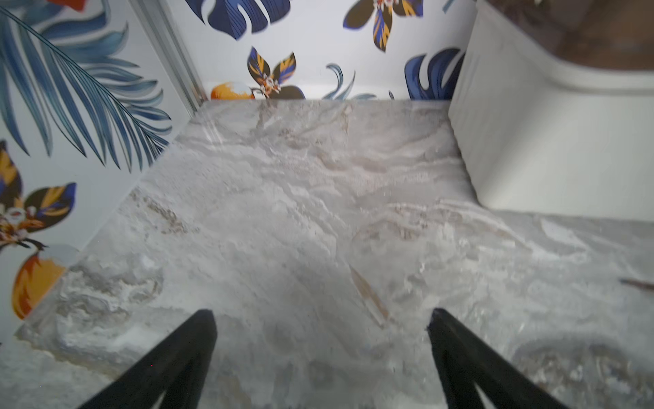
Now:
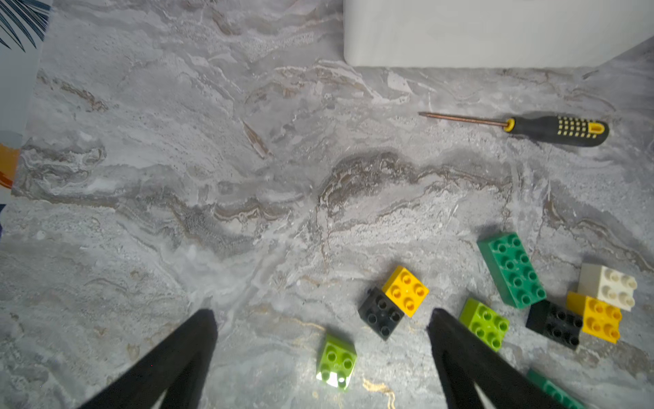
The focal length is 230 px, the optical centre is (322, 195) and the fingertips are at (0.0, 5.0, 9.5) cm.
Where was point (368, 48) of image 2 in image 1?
[521, 190]
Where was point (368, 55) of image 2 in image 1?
[519, 198]
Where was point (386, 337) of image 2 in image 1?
out of view
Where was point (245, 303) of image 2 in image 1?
out of view
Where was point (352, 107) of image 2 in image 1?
[505, 260]
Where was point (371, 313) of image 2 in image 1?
out of view
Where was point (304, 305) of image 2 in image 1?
out of view
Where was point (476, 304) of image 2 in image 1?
out of view
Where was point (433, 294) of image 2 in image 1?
out of view
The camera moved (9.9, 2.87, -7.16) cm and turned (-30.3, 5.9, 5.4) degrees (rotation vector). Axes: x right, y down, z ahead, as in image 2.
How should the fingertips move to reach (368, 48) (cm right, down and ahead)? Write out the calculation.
In image 1: (521, 190)
Lens distortion: small
With the camera's turn undone = (521, 190) rotated by (30.3, -5.9, -5.4) degrees = (507, 39)
Shift in x = 507 - 368 = 139 px
Pixels from centre = 507 - 322 = 185 px
Depth = (focal length * move right - pixels from centre * move ahead) / shift = (230 * 9.9 - 185 * (-7.16)) / 139 = (2277 - (-1324.6)) / 139 = 3601.6 / 139 = 25.9 cm
Right of the camera: about 5.2 cm
Down from the camera: about -15.5 cm
From the fingertips = (right, down, depth) - fingertips = (5.2, -15.5, 25.9) - (0.0, 5.0, 9.5) = (5.2, -20.5, 16.4) cm
Would closing now pinch that exact spot? no
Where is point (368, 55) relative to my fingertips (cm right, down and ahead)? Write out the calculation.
In image 1: (519, 198)
Lens distortion: small
With the camera's turn undone = (519, 198) rotated by (30.3, -5.9, -5.4) degrees = (502, 50)
Shift in x = 502 - 368 = 134 px
Pixels from centre = 502 - 322 = 180 px
Depth = (focal length * move right - pixels from centre * move ahead) / shift = (230 * 9.9 - 180 * (-7.16)) / 134 = (2277 - (-1288.8)) / 134 = 3565.8 / 134 = 26.6 cm
Right of the camera: about 5.3 cm
Down from the camera: about -15.2 cm
From the fingertips = (right, down, depth) - fingertips = (5.3, -15.2, 26.6) - (0.0, 5.0, 9.5) = (5.3, -20.2, 17.1) cm
Would closing now pinch that exact spot? no
